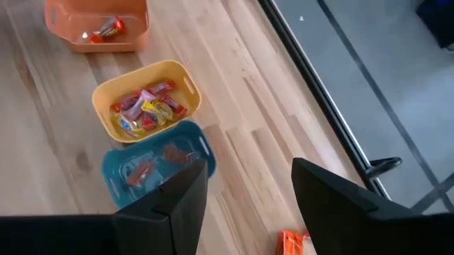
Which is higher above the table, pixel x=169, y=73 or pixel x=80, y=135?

Pixel x=169, y=73.

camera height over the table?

About 424 mm.

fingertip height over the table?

About 321 mm.

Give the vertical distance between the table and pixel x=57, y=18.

About 27 mm.

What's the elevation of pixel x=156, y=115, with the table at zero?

About 24 mm.

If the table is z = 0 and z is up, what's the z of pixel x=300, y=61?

About 16 mm.

